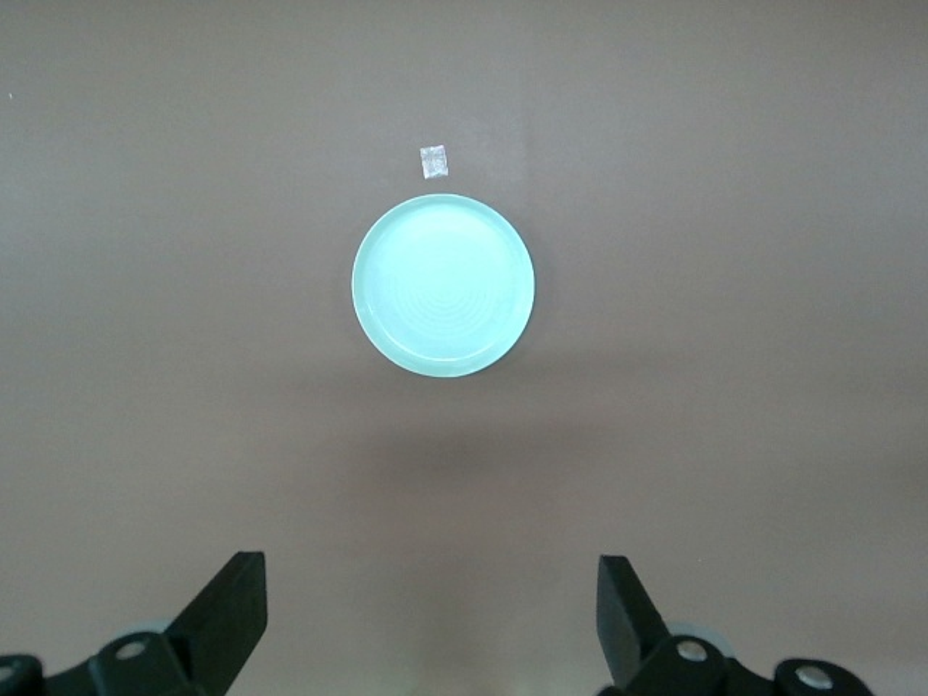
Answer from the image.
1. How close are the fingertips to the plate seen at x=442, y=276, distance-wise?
0.443 meters.
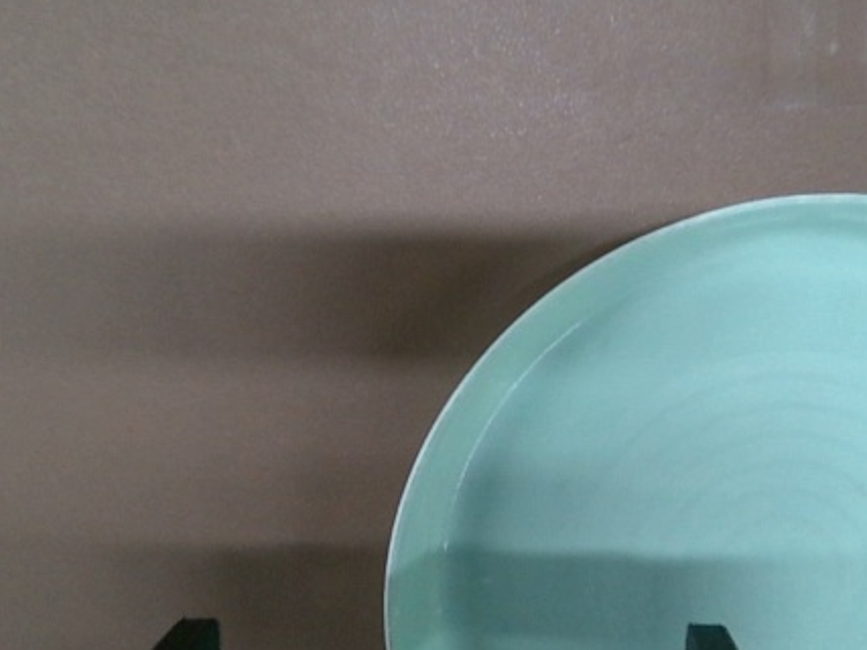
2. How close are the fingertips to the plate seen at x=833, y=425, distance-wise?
0.098 meters.
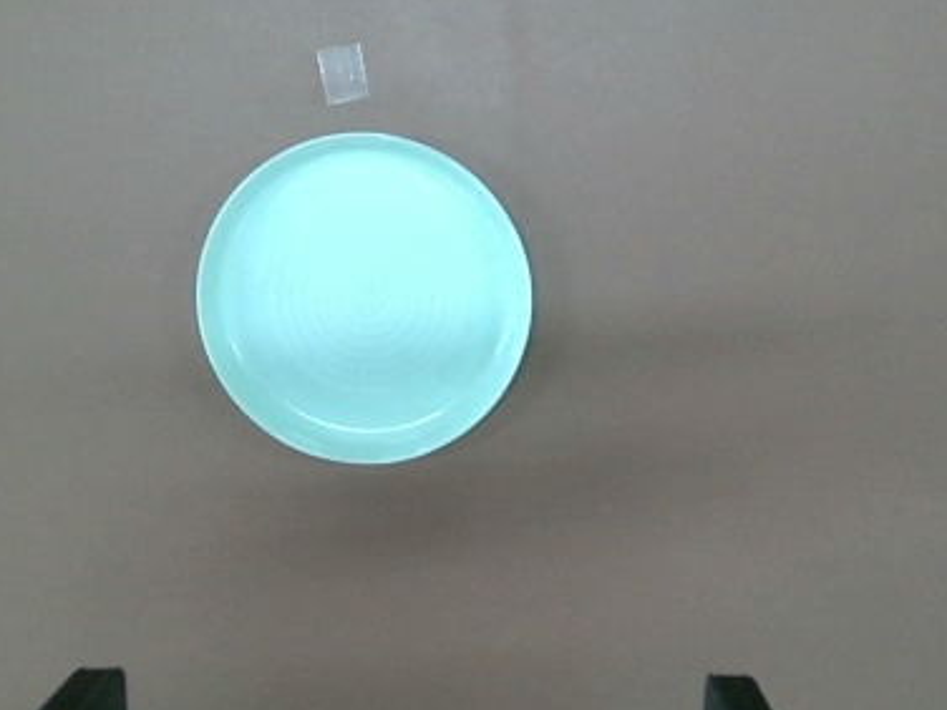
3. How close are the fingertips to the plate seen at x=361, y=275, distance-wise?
0.404 meters.
